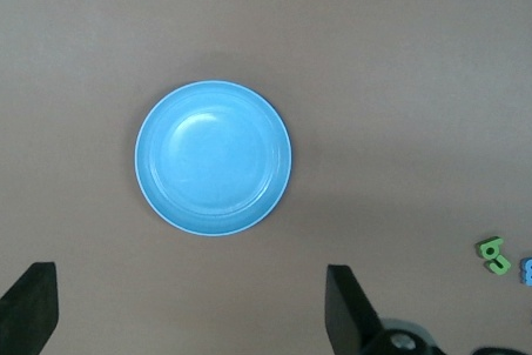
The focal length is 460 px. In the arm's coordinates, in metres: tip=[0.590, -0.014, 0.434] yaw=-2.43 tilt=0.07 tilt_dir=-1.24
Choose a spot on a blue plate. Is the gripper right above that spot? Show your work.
Blue plate: at (211, 148)
Spot straight below the gripper: (204, 157)
Offset right in the image ≈ 0.010 m
Offset up in the image ≈ 0.011 m
Image right, in the arm's axes = (cos(yaw), sin(yaw)) = (cos(-2.43), sin(-2.43)) = (-0.757, -0.653)
Image up, in the arm's axes = (-sin(yaw), cos(yaw)) = (0.653, -0.757)
Move = offset right * image right + offset up * image up = 0.010 * (-0.757, -0.653) + 0.011 * (0.653, -0.757) = (0.000, -0.015) m
Goal = tip + move = (0.590, -0.014) + (0.000, -0.015) = (0.590, -0.029) m
Distance to move = sqrt(0.000^2 + (-0.015)^2) = 0.015 m
Lined up (within 0.02 m)? 0.015 < 0.02, so yes
